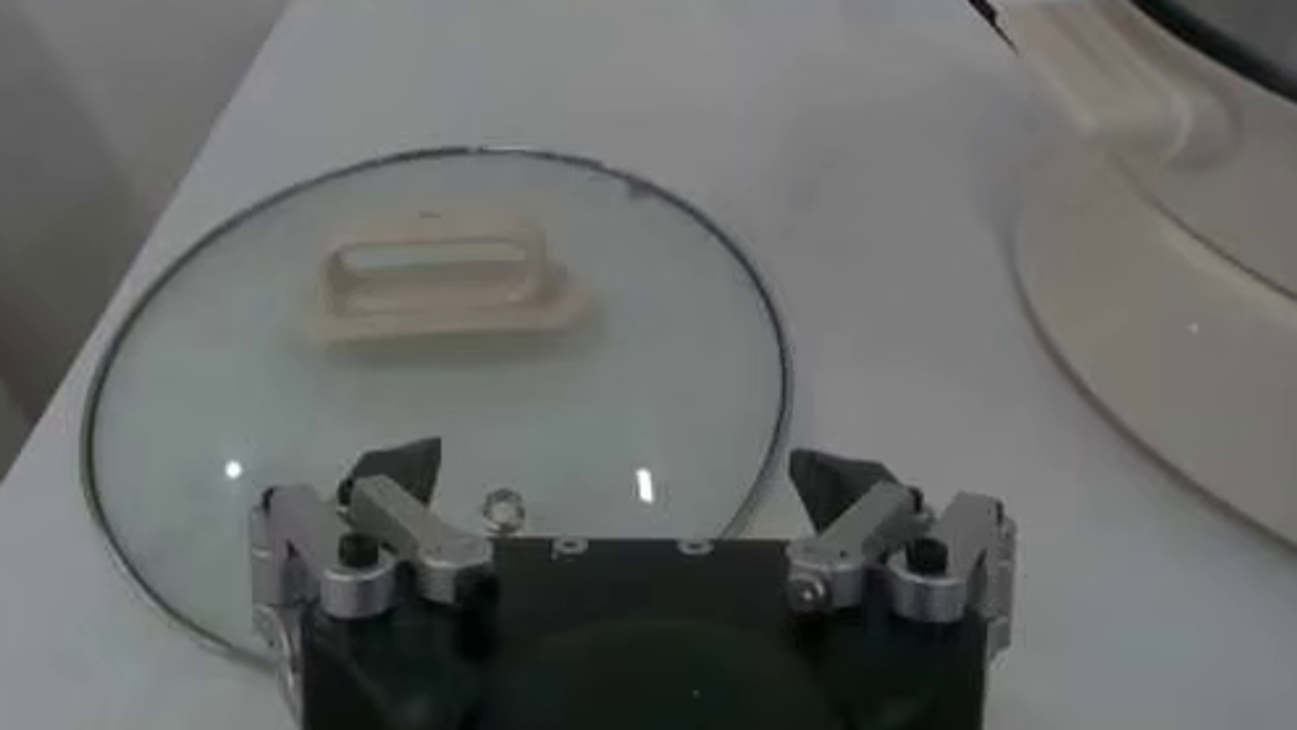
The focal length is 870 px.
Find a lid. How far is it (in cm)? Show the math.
Pixel: (494, 300)
Opposite edges: (84, 466), (766, 291)
Size in the image = sqrt((766 - 84)^2 + (466 - 291)^2) = 704 px
True size ≈ 27.9 cm
Depth = focal length * true size / size in the image = 870 * 27.9 / 704 = 34.5 cm
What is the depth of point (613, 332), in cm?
36.4
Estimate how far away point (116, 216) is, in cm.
76.9
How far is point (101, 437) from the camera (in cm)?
32.4
